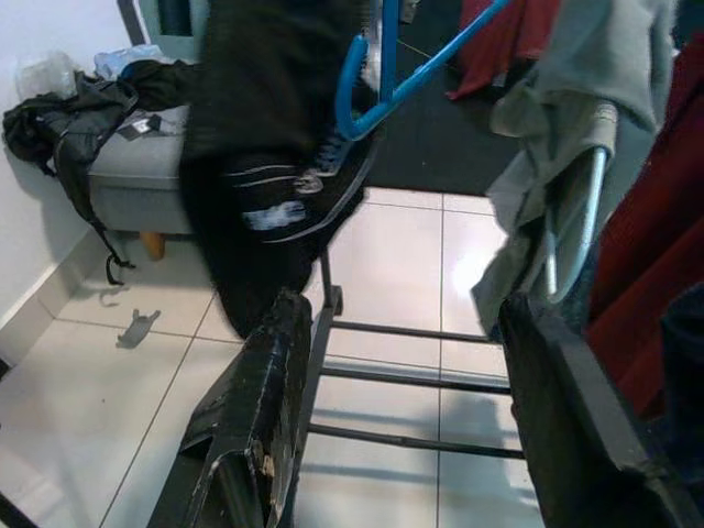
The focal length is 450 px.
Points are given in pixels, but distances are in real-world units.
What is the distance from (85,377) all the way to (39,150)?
45.8cm

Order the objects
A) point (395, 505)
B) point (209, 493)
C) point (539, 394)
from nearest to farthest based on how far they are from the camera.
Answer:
point (209, 493) < point (539, 394) < point (395, 505)

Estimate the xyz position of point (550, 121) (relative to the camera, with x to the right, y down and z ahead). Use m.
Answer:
(0.131, -0.096, 0.299)

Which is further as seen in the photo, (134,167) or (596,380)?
(134,167)

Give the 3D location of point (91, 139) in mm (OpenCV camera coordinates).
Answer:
(-505, -238, 850)

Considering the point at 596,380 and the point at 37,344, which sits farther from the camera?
the point at 37,344

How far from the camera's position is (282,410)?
7.5 cm

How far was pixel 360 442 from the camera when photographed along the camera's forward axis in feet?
2.688

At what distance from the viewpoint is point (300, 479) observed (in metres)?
0.775

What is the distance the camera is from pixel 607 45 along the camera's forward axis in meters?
0.254

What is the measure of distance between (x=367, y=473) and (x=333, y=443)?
80 millimetres

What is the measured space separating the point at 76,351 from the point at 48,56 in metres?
0.607

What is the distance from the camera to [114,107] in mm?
901

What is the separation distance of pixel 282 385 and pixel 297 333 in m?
0.016

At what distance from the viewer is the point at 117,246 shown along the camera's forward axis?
1052mm

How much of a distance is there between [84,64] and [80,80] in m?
0.116

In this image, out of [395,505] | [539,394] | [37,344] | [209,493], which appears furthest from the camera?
[37,344]

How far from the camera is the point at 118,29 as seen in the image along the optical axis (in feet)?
3.576

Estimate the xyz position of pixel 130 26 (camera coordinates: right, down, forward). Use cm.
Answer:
(-58.5, -61.5, 115.2)

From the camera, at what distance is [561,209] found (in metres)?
0.294

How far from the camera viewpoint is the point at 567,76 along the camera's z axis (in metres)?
0.275

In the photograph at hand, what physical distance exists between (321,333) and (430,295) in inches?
12.18
